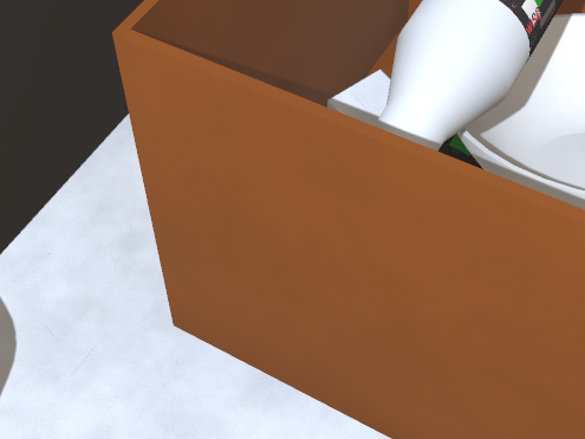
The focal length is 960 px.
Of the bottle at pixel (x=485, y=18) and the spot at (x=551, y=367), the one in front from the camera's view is the spot at (x=551, y=367).
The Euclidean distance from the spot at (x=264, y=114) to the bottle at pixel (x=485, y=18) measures 143 millimetres.
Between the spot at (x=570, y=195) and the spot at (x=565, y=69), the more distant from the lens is the spot at (x=565, y=69).
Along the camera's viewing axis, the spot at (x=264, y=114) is 359 millimetres out.
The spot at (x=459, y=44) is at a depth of 442 millimetres.
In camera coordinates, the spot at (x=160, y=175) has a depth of 433 millimetres.
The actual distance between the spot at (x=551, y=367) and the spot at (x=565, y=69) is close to 248 millimetres.
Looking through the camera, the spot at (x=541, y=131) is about 560 millimetres away.
